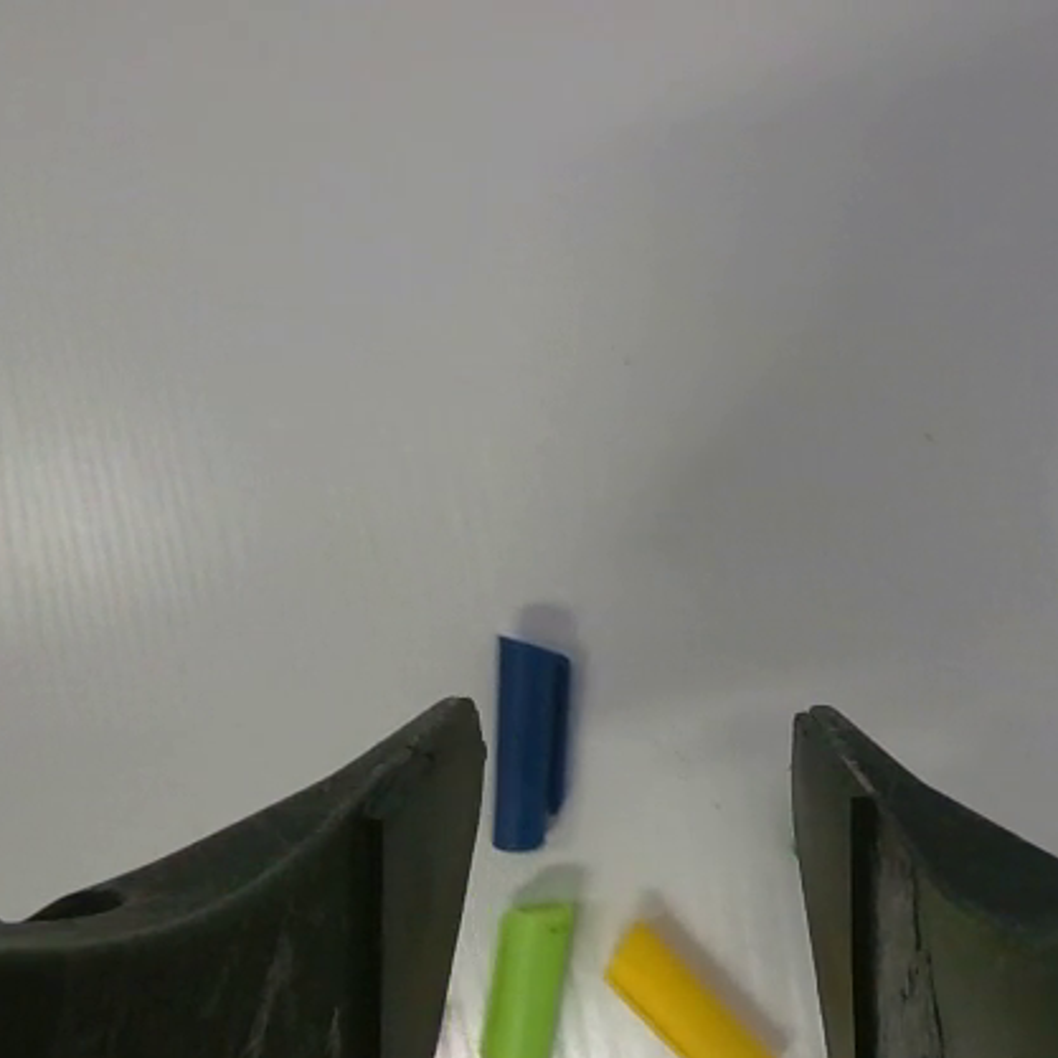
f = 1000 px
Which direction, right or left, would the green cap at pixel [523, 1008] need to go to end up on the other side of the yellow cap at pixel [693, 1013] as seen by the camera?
Right.
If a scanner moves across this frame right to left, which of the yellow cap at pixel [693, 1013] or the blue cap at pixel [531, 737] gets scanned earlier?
The yellow cap.
